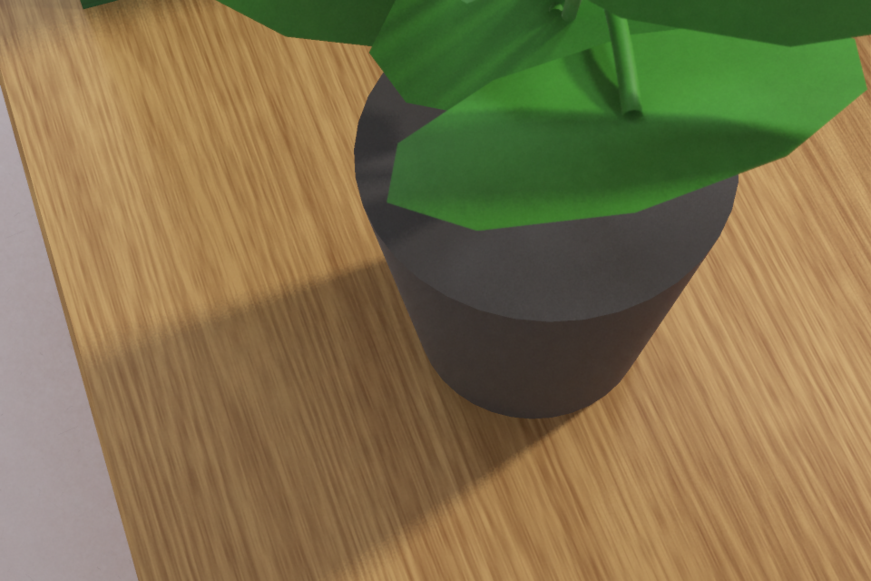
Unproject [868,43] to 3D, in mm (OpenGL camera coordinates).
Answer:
(177, 101, -637)

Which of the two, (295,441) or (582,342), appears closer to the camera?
(582,342)

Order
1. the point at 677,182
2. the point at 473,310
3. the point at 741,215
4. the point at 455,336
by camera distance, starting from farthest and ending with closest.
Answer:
1. the point at 741,215
2. the point at 455,336
3. the point at 473,310
4. the point at 677,182

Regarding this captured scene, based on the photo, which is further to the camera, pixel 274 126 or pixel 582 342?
pixel 274 126

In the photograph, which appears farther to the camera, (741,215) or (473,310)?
(741,215)

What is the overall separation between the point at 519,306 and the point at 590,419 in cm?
11.2

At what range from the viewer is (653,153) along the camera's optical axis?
285mm

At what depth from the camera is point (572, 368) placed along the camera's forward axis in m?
0.501

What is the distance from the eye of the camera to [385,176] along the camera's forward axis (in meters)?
0.480

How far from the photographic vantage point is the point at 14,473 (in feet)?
3.945

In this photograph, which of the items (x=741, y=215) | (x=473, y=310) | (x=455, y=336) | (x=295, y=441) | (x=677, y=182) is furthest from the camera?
(x=741, y=215)

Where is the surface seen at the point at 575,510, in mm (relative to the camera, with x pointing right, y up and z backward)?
(48, -76, -540)

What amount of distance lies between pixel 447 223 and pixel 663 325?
135 mm

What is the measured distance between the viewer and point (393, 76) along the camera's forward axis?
0.411 m

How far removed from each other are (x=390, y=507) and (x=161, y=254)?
0.442 ft

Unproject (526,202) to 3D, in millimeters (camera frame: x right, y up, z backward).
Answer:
(16, 16, -277)

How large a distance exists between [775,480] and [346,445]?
151 mm

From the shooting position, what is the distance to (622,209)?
0.273 m

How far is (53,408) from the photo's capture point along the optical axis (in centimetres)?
122.9

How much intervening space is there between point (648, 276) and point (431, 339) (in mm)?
90

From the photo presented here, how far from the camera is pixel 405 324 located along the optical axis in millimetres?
576

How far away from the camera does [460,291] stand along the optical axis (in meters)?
0.460

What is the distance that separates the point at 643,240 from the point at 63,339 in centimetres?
87.1
